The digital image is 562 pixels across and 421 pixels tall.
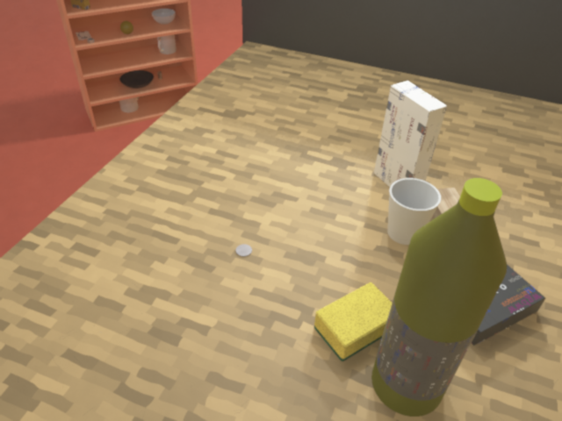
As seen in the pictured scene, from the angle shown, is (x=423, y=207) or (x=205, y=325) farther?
(x=423, y=207)

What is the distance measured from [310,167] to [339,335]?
398mm

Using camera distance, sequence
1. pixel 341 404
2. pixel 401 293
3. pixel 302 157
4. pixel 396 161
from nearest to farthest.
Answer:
1. pixel 401 293
2. pixel 341 404
3. pixel 396 161
4. pixel 302 157

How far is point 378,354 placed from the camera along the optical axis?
57.6cm

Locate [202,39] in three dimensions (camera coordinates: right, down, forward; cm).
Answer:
(-50.6, -110.6, 317.5)

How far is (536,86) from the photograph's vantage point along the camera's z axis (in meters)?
1.138

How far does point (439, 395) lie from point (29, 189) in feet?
6.333

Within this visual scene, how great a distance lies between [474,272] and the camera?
1.376ft

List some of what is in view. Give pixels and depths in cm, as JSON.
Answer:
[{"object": "cup", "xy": [413, 198], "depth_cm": 79.8}, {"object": "bottle", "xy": [440, 301], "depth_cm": 44.0}]

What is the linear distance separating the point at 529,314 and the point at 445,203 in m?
0.210

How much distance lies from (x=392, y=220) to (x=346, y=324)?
21.2cm

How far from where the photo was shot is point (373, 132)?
3.385 feet

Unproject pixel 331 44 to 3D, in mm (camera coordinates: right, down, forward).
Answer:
(129, -426, 1263)

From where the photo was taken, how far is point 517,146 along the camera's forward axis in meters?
1.008

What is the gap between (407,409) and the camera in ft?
1.870

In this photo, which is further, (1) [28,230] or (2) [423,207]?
(1) [28,230]

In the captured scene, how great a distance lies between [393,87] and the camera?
80.1 centimetres

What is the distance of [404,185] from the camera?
78.5 cm
